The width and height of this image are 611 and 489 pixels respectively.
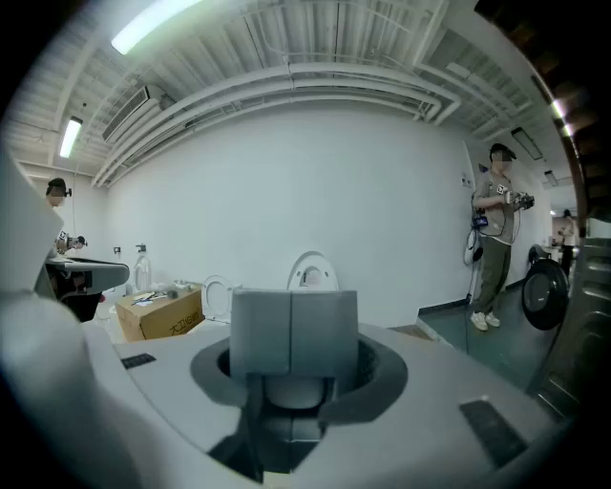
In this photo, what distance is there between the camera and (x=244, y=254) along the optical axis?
1.315 m

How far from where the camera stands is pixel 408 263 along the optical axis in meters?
1.200

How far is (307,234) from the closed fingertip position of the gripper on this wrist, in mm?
1167

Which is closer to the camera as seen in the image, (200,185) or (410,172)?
(410,172)

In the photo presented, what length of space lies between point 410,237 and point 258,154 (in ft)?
5.565

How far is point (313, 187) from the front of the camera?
1.243 meters

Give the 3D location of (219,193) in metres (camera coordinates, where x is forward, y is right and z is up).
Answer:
(1.316, -0.862, 0.556)

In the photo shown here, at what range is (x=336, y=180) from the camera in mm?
1226

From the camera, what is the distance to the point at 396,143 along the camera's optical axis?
1.165 metres

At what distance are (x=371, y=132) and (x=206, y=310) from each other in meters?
2.378

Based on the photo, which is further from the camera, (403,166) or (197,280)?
(197,280)

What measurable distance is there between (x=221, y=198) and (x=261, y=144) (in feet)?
2.252

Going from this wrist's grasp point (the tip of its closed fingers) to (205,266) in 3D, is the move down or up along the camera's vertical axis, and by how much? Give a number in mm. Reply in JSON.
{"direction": "down", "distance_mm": 154}

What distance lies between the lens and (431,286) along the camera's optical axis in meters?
1.188

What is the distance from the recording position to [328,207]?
1239mm

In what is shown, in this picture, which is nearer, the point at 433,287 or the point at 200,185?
the point at 433,287

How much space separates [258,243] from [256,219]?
22.4 cm

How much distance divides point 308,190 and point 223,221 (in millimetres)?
879

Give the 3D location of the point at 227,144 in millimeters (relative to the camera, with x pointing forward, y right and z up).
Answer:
(1295, -831, 1137)

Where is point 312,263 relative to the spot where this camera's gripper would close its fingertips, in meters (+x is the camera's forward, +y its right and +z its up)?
(1.070, 0.088, -0.077)

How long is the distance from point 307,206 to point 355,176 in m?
0.535

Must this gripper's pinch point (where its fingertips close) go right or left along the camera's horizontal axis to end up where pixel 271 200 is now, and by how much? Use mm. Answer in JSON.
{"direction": "left", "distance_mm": 280}

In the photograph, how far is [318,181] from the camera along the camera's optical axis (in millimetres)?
1238

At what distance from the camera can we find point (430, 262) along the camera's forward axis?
118.3cm

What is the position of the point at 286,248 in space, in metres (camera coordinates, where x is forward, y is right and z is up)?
(1.280, -0.142, -0.014)
